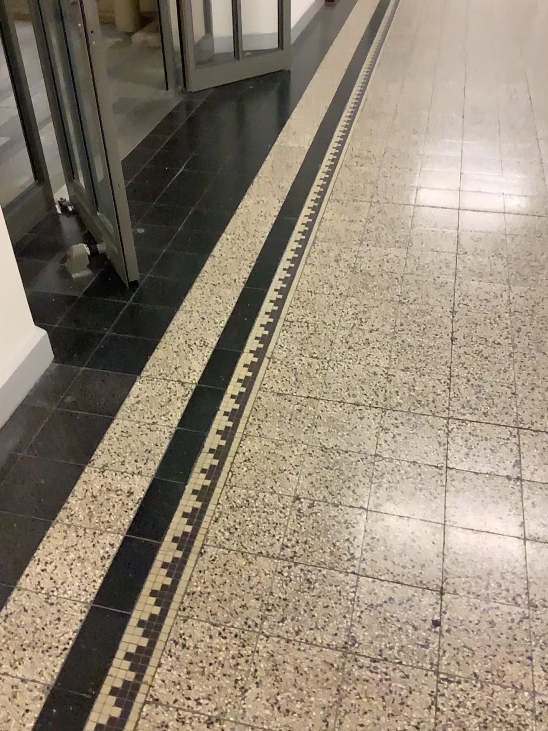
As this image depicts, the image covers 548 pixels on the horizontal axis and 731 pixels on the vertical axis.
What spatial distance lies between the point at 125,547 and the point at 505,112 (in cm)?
356

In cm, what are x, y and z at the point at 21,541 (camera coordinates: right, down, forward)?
(-65, 45, 179)

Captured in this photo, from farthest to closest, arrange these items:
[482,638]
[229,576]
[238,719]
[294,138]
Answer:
[294,138], [229,576], [482,638], [238,719]

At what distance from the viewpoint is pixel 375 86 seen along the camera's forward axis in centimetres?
454

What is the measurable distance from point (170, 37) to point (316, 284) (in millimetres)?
2429

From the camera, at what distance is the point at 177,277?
108 inches

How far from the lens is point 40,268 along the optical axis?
2.81m

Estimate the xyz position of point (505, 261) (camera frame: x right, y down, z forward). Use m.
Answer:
(0.95, -0.43, 2.82)

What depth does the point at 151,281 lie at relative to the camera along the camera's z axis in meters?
2.73

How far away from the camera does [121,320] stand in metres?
2.53

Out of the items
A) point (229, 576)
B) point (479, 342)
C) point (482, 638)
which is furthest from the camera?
point (479, 342)

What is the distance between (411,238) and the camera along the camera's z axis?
9.75 feet

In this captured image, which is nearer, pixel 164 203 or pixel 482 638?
pixel 482 638

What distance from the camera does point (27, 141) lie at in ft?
9.81

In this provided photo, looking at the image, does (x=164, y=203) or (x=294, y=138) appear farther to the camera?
(x=294, y=138)

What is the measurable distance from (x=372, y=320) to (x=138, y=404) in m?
0.90

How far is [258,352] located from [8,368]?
813 millimetres

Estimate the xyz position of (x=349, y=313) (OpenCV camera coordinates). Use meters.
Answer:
(0.28, -0.19, 2.56)

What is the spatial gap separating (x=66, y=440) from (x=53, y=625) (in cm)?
60

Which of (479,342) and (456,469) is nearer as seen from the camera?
(456,469)

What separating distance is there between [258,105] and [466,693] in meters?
3.69

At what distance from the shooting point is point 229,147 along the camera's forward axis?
3.77 metres

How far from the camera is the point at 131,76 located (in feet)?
15.5
